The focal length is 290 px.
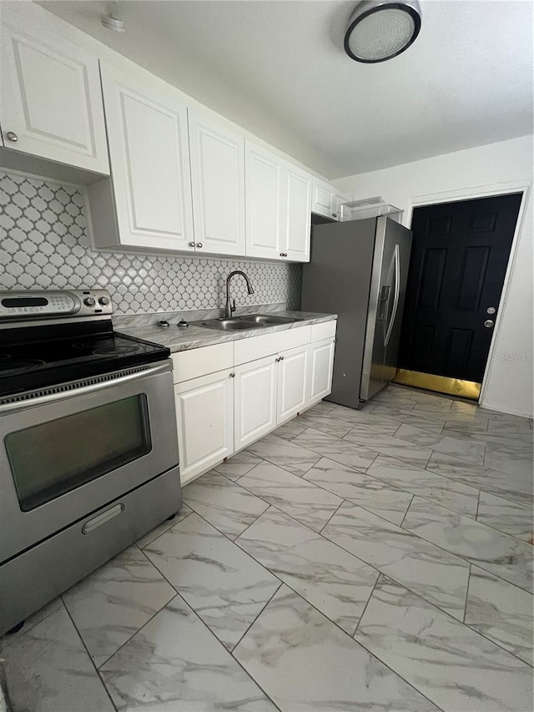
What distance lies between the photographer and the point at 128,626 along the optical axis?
3.46 feet

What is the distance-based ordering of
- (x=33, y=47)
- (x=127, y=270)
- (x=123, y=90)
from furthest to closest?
(x=127, y=270)
(x=123, y=90)
(x=33, y=47)

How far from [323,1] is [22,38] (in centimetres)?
124

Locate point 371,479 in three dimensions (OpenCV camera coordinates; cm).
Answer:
(69, 81, 187)

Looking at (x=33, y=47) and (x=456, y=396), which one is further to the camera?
(x=456, y=396)

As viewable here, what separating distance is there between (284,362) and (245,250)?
896 mm

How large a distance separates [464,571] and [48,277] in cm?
245

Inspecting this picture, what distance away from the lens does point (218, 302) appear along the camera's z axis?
2400mm

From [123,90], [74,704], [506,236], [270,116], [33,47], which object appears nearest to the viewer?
[74,704]

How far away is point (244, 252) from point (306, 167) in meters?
1.73

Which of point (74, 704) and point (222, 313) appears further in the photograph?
point (222, 313)

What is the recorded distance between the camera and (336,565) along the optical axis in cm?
130

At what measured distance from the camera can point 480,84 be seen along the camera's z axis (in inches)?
71.0

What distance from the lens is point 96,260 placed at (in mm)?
1660

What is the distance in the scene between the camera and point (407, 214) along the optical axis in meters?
3.14

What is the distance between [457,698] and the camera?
0.88m

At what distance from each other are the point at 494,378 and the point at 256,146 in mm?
3059

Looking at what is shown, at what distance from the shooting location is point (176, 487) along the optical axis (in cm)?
149

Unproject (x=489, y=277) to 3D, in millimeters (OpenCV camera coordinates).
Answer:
(2228, -786, 2863)

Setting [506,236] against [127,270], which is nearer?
[127,270]

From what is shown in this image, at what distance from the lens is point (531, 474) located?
1.94 m

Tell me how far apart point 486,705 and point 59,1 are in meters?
3.05

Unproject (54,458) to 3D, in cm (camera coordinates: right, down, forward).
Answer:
(-78, 38, 105)
